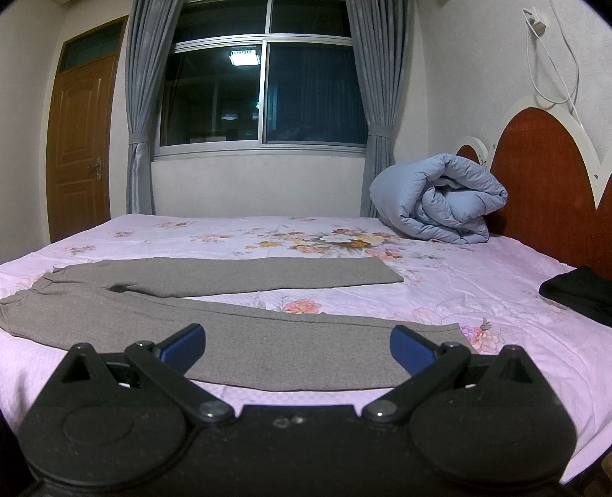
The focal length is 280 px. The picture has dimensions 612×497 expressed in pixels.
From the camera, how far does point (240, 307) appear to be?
45.8cm

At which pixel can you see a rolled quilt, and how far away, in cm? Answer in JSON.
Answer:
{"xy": [439, 199], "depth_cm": 94.6}

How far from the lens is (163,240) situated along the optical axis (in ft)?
3.023

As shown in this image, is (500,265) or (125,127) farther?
(125,127)

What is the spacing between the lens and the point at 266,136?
1.879 metres

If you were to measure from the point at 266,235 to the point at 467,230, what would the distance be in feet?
2.592

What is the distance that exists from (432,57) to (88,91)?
9.015 ft

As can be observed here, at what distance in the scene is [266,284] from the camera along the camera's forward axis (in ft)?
1.831

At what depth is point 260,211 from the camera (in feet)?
6.426

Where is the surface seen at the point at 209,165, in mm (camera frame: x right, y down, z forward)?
(-655, -700, 1851)

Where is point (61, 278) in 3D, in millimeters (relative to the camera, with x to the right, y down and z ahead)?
(-581, 36, 504)

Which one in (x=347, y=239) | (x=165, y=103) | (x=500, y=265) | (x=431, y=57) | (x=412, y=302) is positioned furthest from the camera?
(x=165, y=103)

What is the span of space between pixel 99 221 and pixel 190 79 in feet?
4.396

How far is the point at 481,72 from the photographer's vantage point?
3.318 ft

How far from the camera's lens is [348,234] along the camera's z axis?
105.6cm

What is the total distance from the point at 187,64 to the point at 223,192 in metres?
1.121

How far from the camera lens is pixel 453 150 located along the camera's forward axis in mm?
1392

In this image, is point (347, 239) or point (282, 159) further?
point (282, 159)
